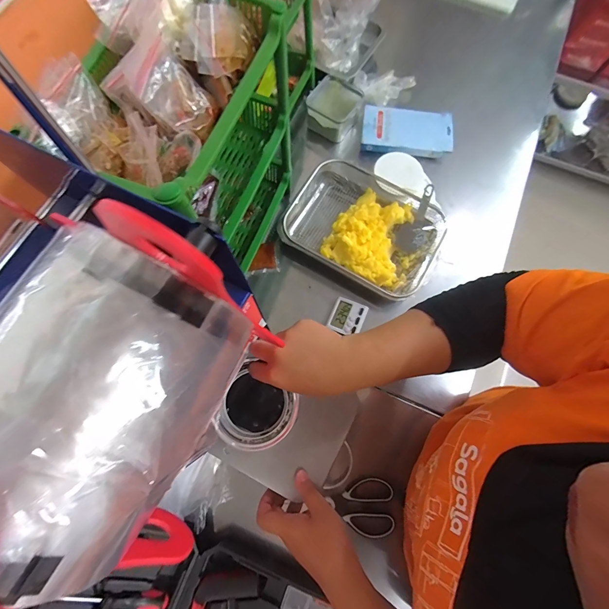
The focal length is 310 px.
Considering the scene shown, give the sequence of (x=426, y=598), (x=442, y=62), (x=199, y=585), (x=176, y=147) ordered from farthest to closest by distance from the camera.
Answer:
1. (x=442, y=62)
2. (x=199, y=585)
3. (x=176, y=147)
4. (x=426, y=598)

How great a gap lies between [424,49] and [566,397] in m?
1.360

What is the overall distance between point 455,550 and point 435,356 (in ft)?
0.576

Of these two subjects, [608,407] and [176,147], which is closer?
[608,407]

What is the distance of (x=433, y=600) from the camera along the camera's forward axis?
26.5cm

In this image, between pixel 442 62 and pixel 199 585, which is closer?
pixel 199 585

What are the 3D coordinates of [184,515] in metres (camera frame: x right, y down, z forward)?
(-0.190, 0.332, 0.481)

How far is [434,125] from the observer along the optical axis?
697mm

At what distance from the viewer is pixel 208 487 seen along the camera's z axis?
51.7cm

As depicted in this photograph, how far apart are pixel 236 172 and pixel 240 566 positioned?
631 mm

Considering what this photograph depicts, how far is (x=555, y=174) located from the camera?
154.3 cm

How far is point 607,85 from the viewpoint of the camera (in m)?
1.196

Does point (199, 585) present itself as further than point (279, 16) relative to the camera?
Yes

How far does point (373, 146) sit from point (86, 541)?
0.768m

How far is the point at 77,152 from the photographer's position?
0.793ft

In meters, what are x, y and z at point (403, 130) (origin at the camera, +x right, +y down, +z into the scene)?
(0.220, -0.390, 0.683)

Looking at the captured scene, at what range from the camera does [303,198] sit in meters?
0.608

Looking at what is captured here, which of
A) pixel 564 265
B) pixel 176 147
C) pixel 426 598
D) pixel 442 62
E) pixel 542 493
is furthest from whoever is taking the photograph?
pixel 564 265

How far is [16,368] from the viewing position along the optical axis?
0.117 meters

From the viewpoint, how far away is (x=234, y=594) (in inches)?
18.20

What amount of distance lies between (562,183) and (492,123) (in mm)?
794

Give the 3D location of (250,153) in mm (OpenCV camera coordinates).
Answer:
(-95, -266, 538)

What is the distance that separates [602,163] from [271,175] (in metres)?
1.737
